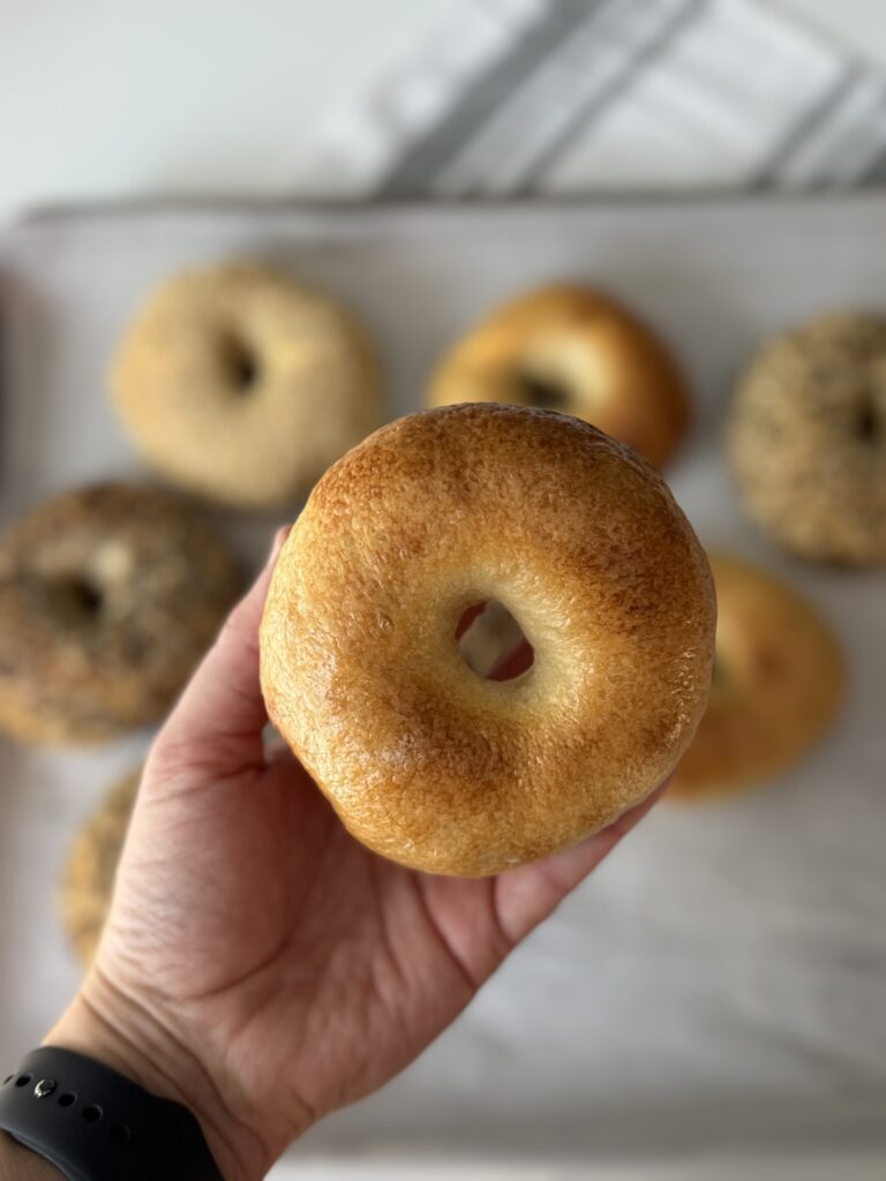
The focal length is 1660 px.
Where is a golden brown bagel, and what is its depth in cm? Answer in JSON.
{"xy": [410, 610], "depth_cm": 37.4}
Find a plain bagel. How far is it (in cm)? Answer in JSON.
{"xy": [245, 384], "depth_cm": 62.0}
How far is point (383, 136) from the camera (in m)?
0.644
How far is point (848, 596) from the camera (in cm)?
60.4
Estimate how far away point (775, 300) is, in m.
0.627
